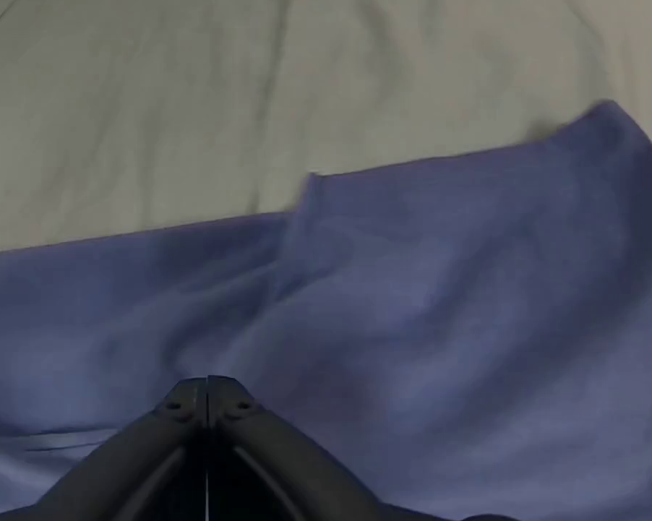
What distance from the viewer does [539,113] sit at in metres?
0.203

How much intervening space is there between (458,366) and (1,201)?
30.5 centimetres

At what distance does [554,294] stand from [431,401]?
62mm

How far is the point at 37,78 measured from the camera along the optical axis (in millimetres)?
293

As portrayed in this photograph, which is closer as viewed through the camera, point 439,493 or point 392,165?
point 439,493

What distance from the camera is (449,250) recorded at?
0.533ft

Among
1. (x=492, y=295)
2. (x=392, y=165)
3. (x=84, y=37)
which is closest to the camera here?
(x=492, y=295)

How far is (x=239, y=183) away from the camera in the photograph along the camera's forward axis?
0.681 feet

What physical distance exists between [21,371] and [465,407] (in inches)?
7.78

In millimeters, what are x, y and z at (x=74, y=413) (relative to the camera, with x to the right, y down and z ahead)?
(-109, 74, 154)

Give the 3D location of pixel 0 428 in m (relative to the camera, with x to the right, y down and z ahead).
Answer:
(-0.154, 0.093, 0.150)

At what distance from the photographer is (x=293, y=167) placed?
20.8cm

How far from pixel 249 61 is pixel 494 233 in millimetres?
190

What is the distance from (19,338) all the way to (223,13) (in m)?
0.279

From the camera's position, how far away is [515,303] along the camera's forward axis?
0.487 feet

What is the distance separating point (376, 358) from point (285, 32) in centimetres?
22.4

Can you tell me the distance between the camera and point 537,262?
15.4cm

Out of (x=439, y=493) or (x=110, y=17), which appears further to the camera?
(x=110, y=17)

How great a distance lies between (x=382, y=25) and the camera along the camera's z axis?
246 millimetres

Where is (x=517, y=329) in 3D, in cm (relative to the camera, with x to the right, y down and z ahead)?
(7.2, 2.6, 14.4)

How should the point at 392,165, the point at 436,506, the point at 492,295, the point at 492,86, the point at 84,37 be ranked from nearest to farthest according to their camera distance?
1. the point at 436,506
2. the point at 492,295
3. the point at 392,165
4. the point at 492,86
5. the point at 84,37

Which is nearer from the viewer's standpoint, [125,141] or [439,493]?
[439,493]

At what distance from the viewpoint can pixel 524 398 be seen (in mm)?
135
